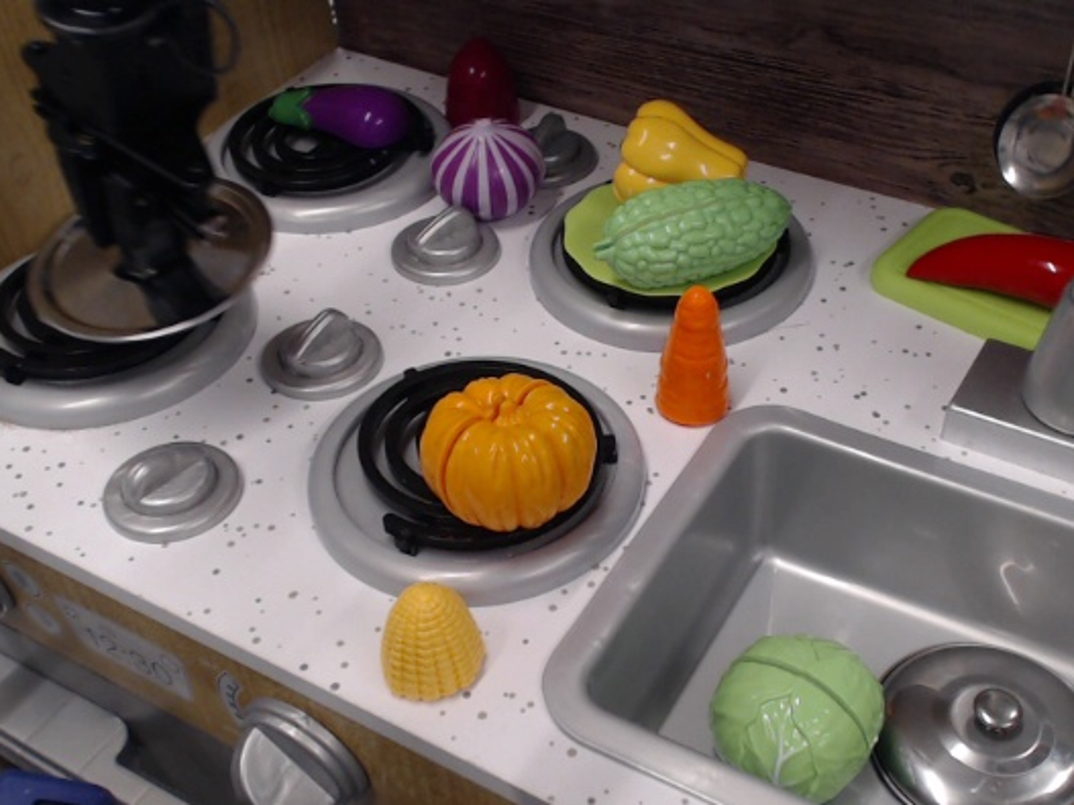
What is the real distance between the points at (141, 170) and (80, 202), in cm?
4.8
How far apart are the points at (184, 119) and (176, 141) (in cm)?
1.3
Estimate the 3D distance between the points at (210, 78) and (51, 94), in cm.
7.0
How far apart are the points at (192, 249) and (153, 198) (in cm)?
4.2
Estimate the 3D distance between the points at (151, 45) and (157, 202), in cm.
5.6
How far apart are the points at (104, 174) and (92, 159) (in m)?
0.013
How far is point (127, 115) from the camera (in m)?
0.434
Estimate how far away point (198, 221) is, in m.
0.442
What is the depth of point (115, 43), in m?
0.412
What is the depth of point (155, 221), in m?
0.457
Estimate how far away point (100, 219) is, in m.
0.489
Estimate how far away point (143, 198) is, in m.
0.446
